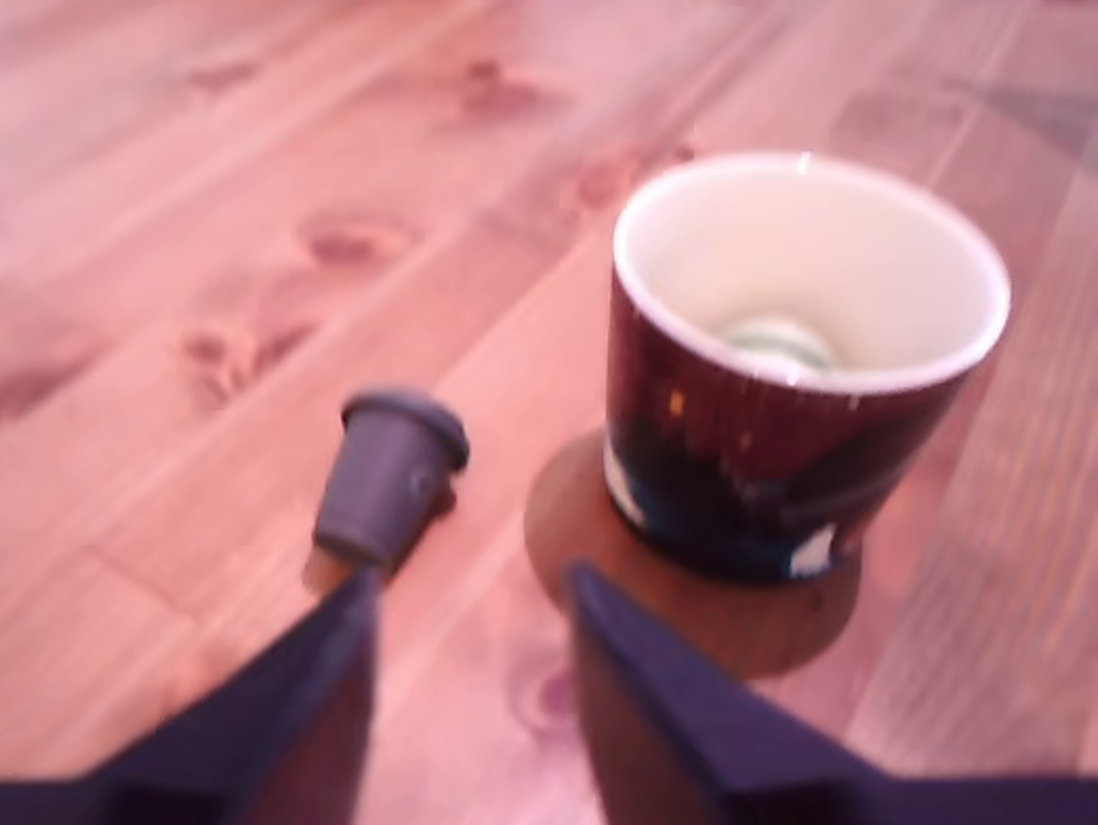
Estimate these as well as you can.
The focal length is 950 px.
The real-world distance between the cup at (794, 379) and the tabletop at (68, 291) is approximately 24.3cm.
From the camera's viewpoint, the farther of the tabletop and the cup is the tabletop.
Measured from the camera, the pale capsule is 24.9cm away.
End to end, the cup spans about 10.4cm.
